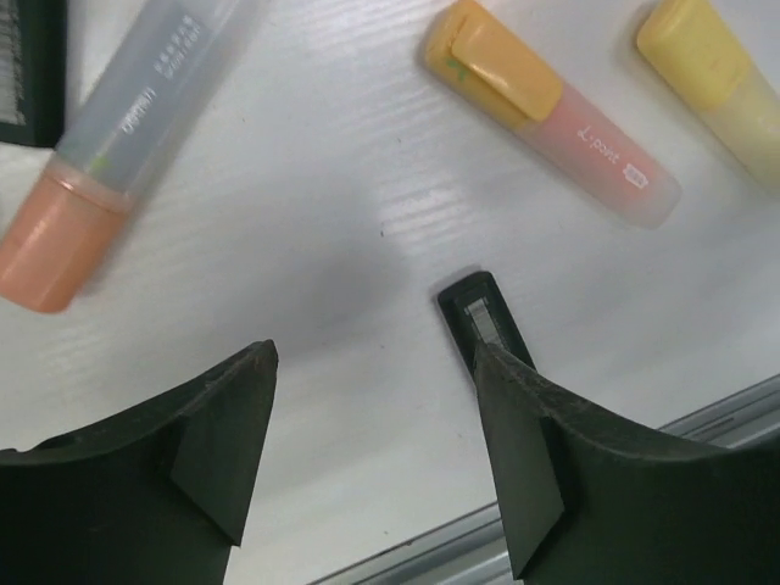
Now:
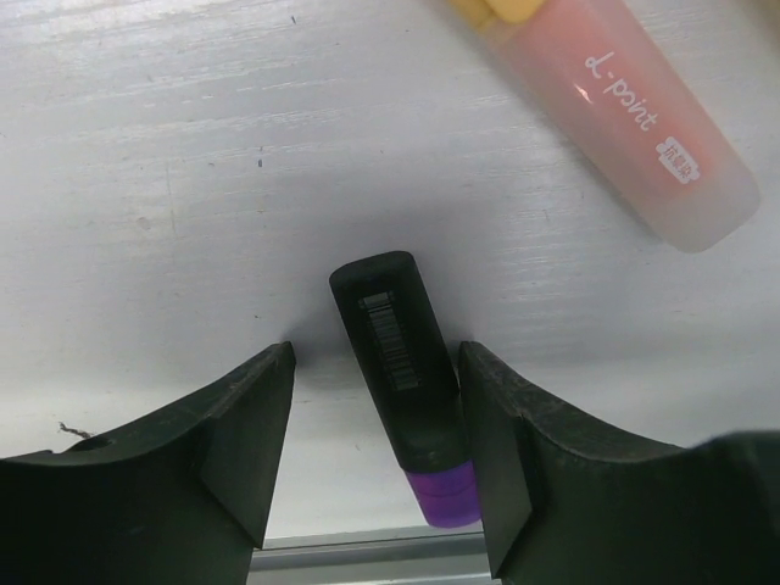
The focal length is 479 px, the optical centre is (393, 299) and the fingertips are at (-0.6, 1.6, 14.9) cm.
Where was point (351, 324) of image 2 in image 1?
[458, 329]
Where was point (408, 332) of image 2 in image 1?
[500, 326]
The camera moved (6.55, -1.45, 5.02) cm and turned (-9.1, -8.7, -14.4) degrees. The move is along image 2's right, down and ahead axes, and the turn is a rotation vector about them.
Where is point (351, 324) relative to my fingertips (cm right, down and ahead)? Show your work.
Same point in image 1: (458, 329)
Lens distortion: small
With the camera's turn undone = (458, 329) rotated by (9.1, 8.7, 14.4) degrees = (533, 278)
Disparity in x = 533 - 351 = 182 px
Pixels from centre = 533 - 393 = 140 px
Depth = (focal length * move right - pixels from centre * move ahead) / disparity = (479 * 6.55 - 140 * 5.02) / 182 = (3137.45 - 702.8) / 182 = 2434.65 / 182 = 13.4 cm
Right of the camera = (x - centre x) * depth / focal length = (351 - 393) * 13.4 / 479 = -1.2 cm
Down from the camera = (y - centre y) * depth / focal length = (324 - 299) * 13.4 / 479 = 0.7 cm
Offset = (right, down, depth) - fingertips = (-1.2, 0.7, 13.4) - (-0.6, 1.6, 14.9) = (-0.6, -0.9, -1.5) cm
If I closed now, would that point be between the fingertips? maybe
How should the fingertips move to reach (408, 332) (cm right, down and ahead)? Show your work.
Same point in image 1: (500, 326)
Lens distortion: small
With the camera's turn undone = (500, 326) rotated by (9.1, 8.7, 14.4) degrees = (578, 286)
Disparity in x = 578 - 408 = 170 px
Pixels from centre = 578 - 393 = 185 px
Depth = (focal length * move right - pixels from centre * move ahead) / disparity = (479 * 6.55 - 185 * 5.02) / 170 = (3137.45 - 928.7) / 170 = 2208.75 / 170 = 13.0 cm
Right of the camera = (x - centre x) * depth / focal length = (408 - 393) * 13.0 / 479 = 0.4 cm
Down from the camera = (y - centre y) * depth / focal length = (332 - 299) * 13.0 / 479 = 0.9 cm
Offset = (right, down, depth) - fingertips = (0.4, 0.9, 13.0) - (-0.6, 1.6, 14.9) = (1.0, -0.7, -1.9) cm
If I closed now, would that point be between the fingertips? no
